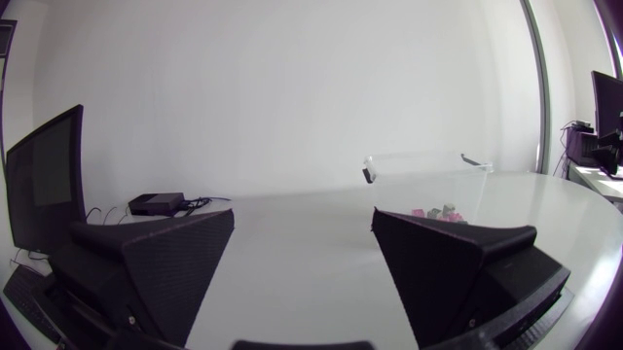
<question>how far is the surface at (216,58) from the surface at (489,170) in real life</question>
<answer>~90.8 cm</answer>
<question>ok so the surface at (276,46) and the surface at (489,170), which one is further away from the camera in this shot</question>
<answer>the surface at (276,46)</answer>
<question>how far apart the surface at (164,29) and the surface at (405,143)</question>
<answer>~111.1 cm</answer>
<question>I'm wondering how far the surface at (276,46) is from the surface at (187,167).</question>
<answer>~58.9 cm</answer>
